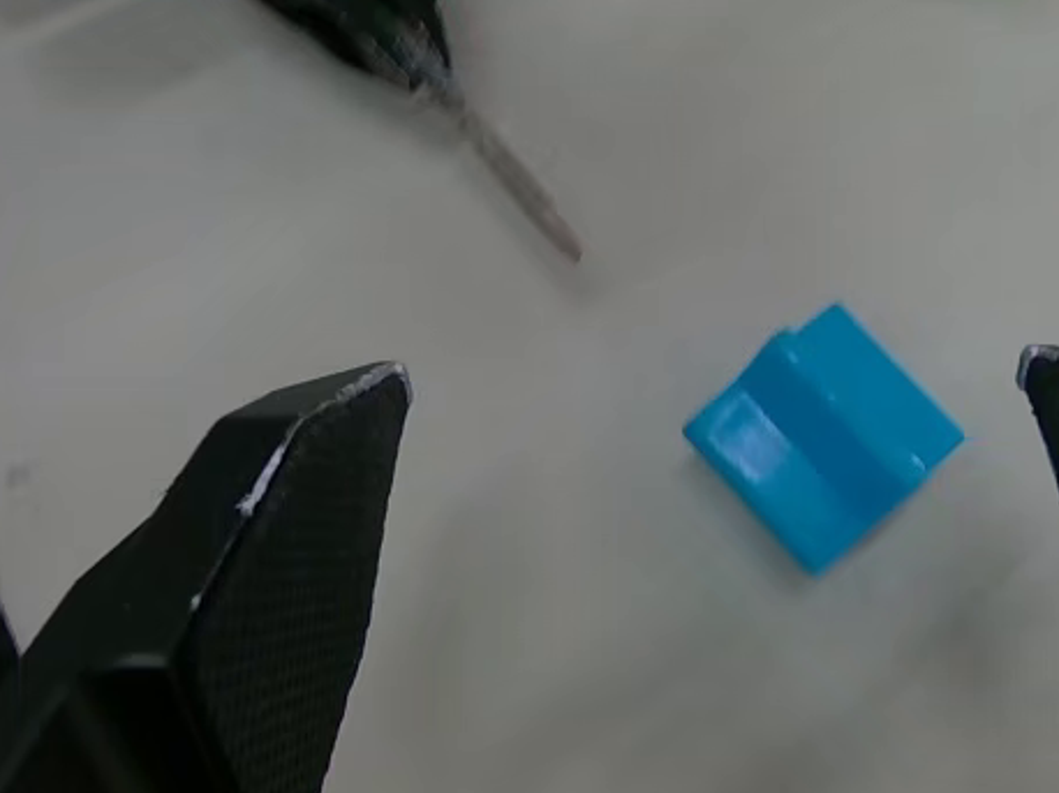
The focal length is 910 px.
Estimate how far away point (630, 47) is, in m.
0.183
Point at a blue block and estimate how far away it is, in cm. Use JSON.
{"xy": [824, 435], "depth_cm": 13.4}
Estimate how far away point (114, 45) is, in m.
0.184
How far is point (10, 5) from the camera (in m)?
0.189
